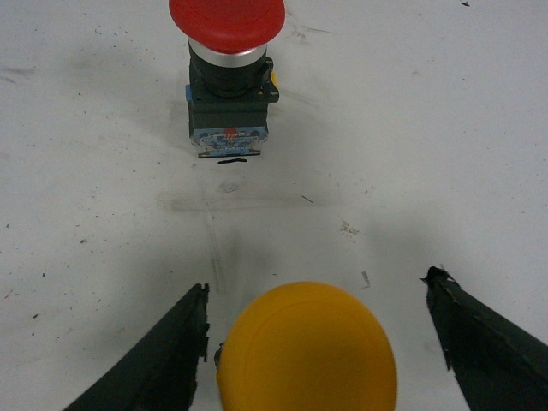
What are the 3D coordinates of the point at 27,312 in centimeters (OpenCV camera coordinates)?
(-9.7, 4.0, 13.3)

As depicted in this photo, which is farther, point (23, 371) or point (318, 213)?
point (318, 213)

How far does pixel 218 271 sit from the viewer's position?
0.149 meters

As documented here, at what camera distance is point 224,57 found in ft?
0.376

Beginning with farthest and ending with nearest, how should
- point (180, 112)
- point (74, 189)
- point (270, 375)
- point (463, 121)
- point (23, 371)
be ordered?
1. point (463, 121)
2. point (180, 112)
3. point (74, 189)
4. point (23, 371)
5. point (270, 375)

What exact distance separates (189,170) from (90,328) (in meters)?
0.080

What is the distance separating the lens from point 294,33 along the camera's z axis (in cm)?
21.3

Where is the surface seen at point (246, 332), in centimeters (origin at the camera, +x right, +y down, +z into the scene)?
(-0.6, 2.6, 7.2)

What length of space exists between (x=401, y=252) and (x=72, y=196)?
0.511ft

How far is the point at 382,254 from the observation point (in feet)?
0.536

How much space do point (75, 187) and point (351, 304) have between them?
0.138 meters

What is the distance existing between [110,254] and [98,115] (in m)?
0.074

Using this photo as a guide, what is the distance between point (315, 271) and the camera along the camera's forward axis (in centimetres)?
15.5

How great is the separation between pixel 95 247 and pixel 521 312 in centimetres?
19.9

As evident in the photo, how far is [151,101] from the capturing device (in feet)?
0.585

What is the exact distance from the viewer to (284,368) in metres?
0.069

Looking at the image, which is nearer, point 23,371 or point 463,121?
point 23,371

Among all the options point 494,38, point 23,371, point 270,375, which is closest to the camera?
point 270,375

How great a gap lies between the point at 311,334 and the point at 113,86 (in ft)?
0.552

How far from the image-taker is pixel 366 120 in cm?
19.4

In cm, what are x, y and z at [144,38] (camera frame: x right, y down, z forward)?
(-7.5, -9.8, 19.4)

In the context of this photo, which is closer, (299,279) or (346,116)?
(299,279)

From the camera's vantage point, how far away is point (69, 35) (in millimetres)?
187
